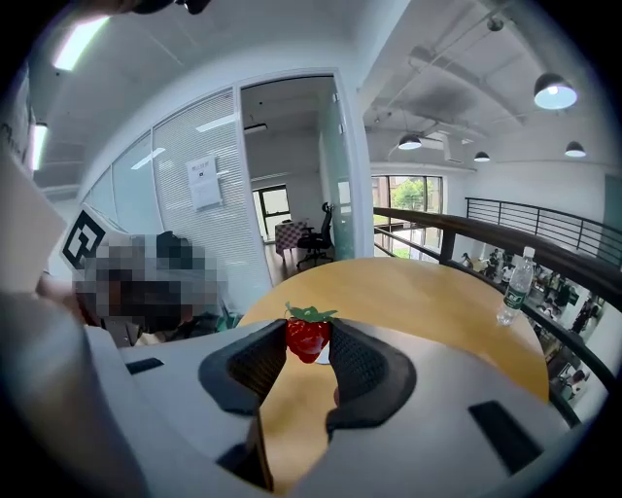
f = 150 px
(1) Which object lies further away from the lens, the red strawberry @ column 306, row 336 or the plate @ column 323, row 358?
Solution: the plate
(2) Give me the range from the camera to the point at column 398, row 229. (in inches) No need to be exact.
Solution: about 186 in
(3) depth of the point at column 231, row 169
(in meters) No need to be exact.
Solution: about 1.10 m
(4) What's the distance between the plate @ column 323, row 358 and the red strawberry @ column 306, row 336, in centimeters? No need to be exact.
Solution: about 30 cm
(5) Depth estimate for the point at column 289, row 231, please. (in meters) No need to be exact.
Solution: about 2.76 m
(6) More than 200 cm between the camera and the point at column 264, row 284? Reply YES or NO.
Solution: NO
